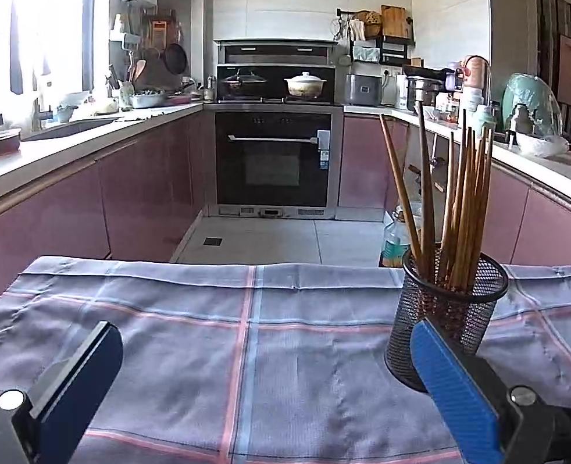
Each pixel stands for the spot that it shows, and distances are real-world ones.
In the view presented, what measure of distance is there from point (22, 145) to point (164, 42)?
1929 millimetres

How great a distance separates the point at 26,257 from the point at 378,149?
7.055 feet

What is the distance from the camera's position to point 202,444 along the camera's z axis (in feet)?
0.69

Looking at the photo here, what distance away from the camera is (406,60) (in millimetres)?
2533

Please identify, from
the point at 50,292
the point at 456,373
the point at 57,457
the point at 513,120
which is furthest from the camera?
the point at 513,120

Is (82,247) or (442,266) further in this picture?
(82,247)

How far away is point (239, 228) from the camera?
2.37 m

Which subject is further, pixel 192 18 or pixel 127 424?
pixel 192 18

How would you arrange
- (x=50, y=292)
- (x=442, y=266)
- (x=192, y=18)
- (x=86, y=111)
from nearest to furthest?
(x=442, y=266), (x=50, y=292), (x=86, y=111), (x=192, y=18)

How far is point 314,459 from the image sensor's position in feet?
0.67

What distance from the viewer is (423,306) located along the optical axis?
9.78 inches

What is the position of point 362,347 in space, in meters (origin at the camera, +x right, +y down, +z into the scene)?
(0.072, 0.107, 0.314)

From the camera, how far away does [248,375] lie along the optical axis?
278 millimetres

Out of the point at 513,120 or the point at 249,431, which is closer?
the point at 249,431

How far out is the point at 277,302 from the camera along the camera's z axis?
1.228 ft

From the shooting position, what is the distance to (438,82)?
1.83 m

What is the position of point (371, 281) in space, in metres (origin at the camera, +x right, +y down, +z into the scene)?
(0.101, 0.058, 0.411)

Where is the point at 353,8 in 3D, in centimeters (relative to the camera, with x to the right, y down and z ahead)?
(56.2, -176.6, 241.1)

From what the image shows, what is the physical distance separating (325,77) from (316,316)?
2.51 meters

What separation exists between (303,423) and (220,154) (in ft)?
7.40

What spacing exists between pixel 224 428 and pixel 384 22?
2.95 m

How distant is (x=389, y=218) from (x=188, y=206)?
4.320 ft

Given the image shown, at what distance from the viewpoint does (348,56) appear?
2.54 meters
